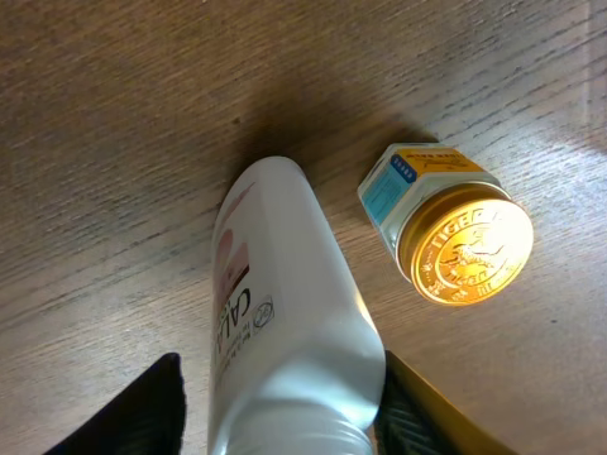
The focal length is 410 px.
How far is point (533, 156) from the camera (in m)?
0.166
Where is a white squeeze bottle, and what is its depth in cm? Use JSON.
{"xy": [299, 353], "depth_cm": 7.7}
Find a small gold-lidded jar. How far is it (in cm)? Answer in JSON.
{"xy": [455, 231], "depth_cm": 11.7}
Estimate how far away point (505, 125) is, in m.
0.158
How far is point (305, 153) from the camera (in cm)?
15.5
